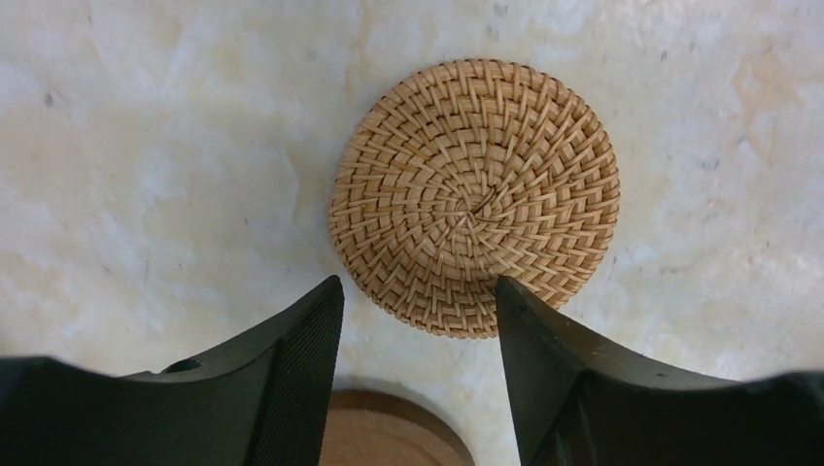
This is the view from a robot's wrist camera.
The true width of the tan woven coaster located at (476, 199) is 9.6 cm.
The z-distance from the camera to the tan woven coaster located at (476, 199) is 14.4 cm.
